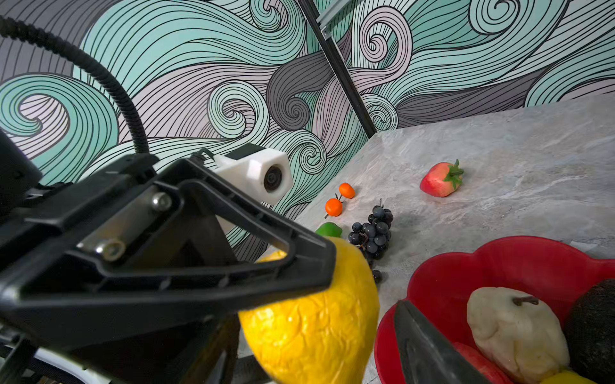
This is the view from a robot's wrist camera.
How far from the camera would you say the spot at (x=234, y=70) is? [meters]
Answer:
Depth: 0.610 meters.
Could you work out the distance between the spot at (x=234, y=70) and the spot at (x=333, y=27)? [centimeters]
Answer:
About 34.3 centimeters, straight-line.
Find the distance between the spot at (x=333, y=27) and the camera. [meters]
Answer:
It's roughly 0.690 meters from the lens.
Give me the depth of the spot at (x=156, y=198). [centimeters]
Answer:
Looks like 7.4 centimeters.
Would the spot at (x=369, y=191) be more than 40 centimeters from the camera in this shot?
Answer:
yes
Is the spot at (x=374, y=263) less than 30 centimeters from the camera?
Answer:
no
